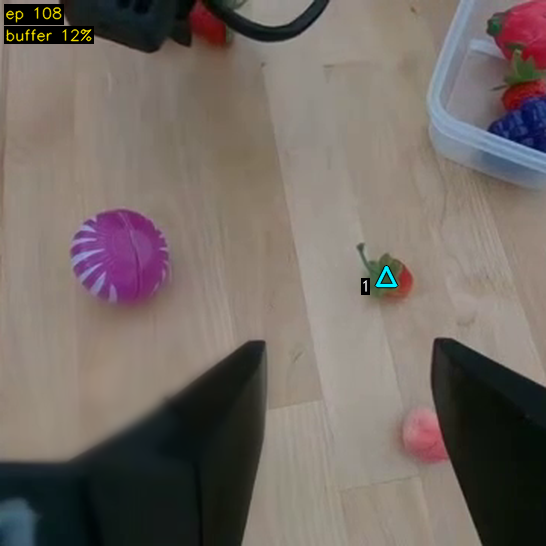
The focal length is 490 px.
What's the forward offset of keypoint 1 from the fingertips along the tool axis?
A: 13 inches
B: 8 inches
B
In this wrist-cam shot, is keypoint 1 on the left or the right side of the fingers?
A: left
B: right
B
